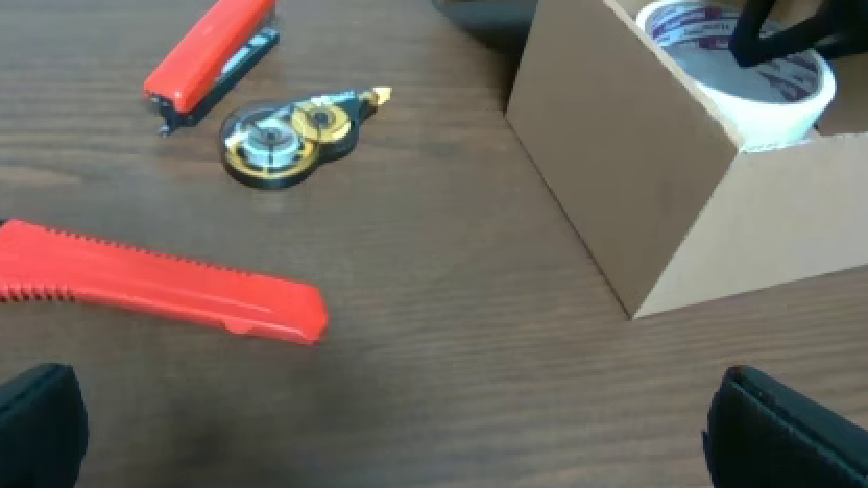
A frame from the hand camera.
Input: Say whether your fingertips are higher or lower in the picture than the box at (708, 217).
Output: lower
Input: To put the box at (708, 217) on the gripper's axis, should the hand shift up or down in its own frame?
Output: down
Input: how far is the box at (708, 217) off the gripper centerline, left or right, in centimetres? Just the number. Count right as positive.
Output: +11.2
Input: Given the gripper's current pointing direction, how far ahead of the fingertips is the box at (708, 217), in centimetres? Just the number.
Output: 13.6
